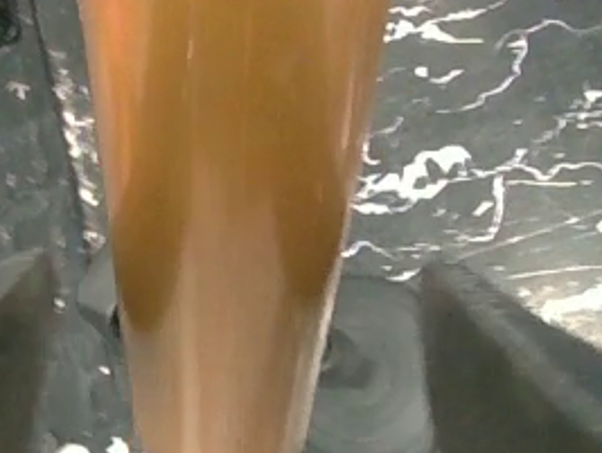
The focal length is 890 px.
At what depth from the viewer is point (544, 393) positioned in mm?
91

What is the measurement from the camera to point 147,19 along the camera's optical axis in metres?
0.080

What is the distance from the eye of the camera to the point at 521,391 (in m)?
0.098

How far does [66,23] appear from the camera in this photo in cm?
59.4

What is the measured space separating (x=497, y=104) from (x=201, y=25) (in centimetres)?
45.8

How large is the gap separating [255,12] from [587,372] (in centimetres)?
5.2

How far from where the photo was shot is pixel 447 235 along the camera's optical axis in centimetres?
50.4

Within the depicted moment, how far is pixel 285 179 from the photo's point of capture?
0.095 m

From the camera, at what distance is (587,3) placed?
520mm

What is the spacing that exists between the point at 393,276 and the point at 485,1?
0.176 m

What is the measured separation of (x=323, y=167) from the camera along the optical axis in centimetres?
9.6

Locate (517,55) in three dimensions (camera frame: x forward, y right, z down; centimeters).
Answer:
(52.1, 12.6, -10.1)

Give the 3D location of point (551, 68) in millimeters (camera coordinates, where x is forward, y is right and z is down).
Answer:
(515, 144, -92)

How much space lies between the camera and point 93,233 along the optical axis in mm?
552

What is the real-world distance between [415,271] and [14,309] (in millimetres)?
394

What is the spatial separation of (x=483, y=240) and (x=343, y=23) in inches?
16.90

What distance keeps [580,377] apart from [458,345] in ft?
0.102

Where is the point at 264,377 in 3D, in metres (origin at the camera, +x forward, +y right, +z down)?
(0.123, -0.005, 0.021)
